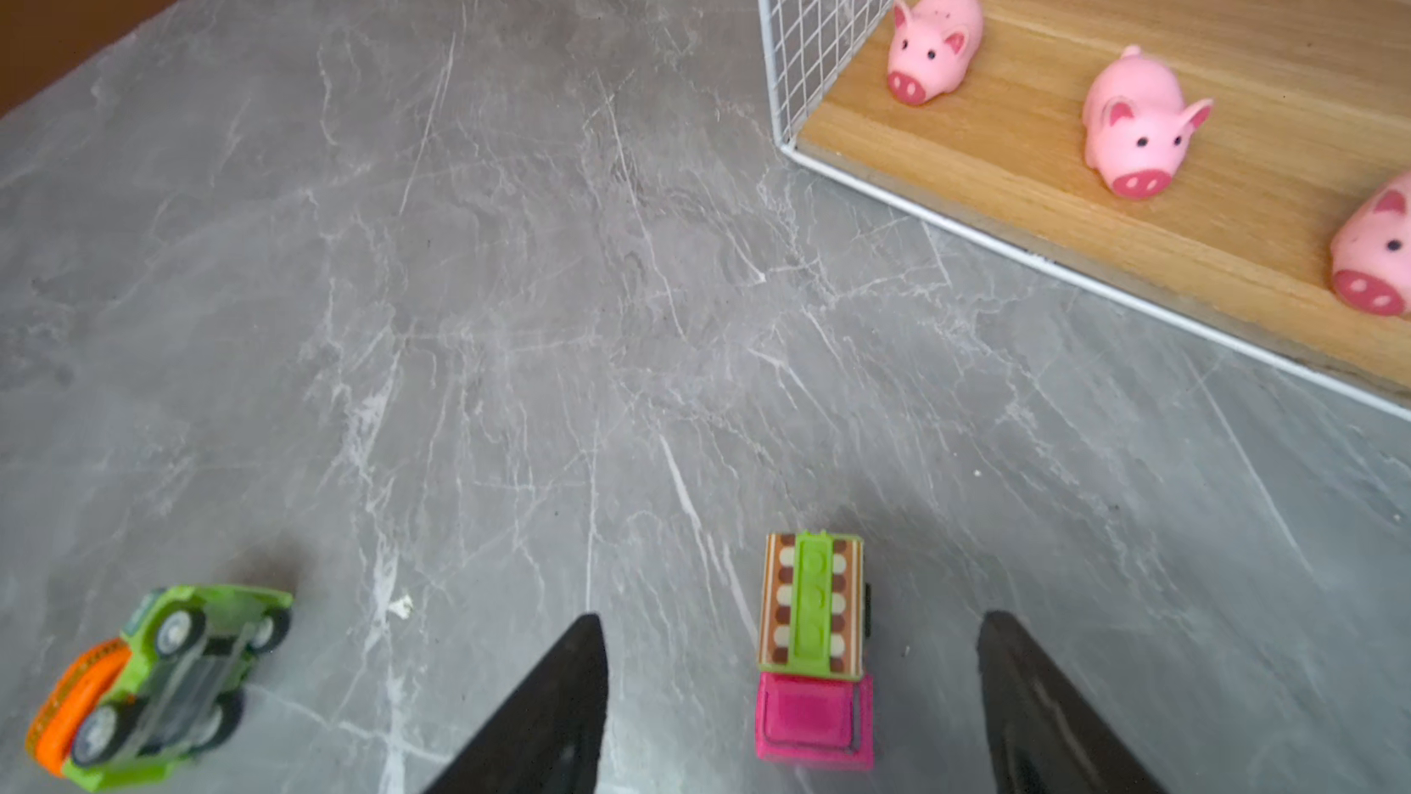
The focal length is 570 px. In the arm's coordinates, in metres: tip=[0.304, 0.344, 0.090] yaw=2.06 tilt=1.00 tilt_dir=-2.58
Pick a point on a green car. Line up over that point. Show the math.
Green car: at (142, 704)
Where the gripper would land: (807, 649)
Error right in the image ≈ -0.176 m
Error up in the image ≈ -0.011 m
Image right, in the arm's axes = (cos(yaw), sin(yaw)) = (cos(2.06), sin(2.06)) = (-0.470, 0.883)
Image up, in the arm's axes = (-sin(yaw), cos(yaw)) = (-0.883, -0.470)
Move = error right · image right + error up · image up = -0.176 · (-0.470, 0.883) + (-0.011) · (-0.883, -0.470) = (0.092, -0.150) m
Target = tip + move = (0.304, 0.344) + (0.092, -0.150) = (0.396, 0.194) m
Distance to move = √(0.092² + (-0.150)²) = 0.176 m
Already lined up (within 0.02 m)? 0.176 ≥ 0.02, so no
